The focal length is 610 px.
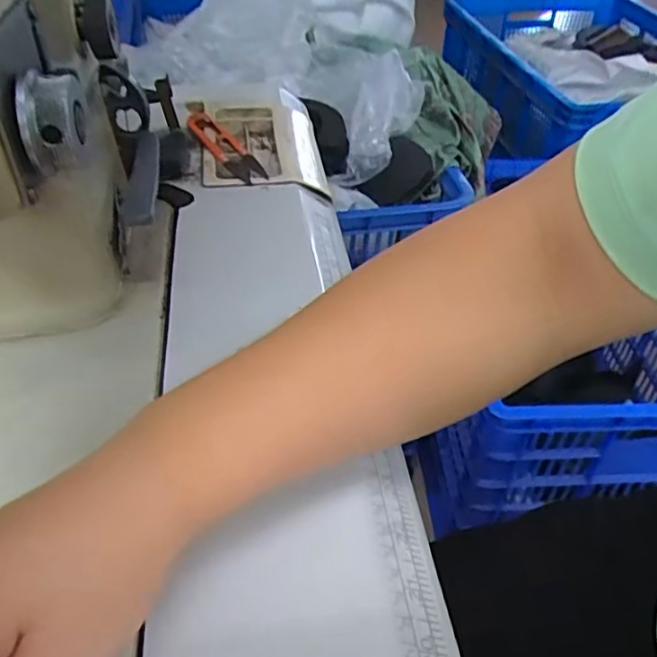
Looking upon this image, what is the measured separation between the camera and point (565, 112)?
111.1 cm

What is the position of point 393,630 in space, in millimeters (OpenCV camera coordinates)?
(25, 118, 240)

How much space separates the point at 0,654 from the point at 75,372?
16.0cm

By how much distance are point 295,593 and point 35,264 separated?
218mm

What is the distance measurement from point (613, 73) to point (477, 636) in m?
1.142

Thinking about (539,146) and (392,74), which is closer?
(392,74)

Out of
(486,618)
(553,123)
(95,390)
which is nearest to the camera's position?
(95,390)

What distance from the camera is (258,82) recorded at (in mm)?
870

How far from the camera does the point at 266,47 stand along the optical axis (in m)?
0.839

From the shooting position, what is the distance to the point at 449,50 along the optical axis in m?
1.422

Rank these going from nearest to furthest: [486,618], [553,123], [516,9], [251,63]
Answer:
[486,618], [251,63], [553,123], [516,9]

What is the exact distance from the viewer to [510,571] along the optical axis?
0.430 meters

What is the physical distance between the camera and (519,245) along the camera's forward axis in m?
0.256

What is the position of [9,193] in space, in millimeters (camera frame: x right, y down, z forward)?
(-118, -50, 228)

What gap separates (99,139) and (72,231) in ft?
0.323

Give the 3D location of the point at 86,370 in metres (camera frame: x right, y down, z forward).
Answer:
(-0.127, 0.022, 0.323)

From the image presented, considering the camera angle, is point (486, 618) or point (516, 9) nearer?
point (486, 618)

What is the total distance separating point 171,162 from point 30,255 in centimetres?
18.1

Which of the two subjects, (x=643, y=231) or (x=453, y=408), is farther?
(x=453, y=408)

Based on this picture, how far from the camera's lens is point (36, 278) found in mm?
334

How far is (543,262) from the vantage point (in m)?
0.256

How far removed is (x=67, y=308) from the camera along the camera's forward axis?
0.348 metres

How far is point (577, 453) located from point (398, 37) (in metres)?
0.819
